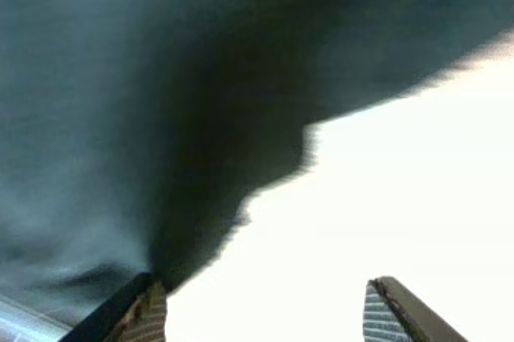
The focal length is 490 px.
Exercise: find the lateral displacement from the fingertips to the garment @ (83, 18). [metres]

left: 0.053

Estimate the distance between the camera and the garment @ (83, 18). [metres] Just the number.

0.144

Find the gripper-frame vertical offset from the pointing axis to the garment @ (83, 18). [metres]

up: 0.039

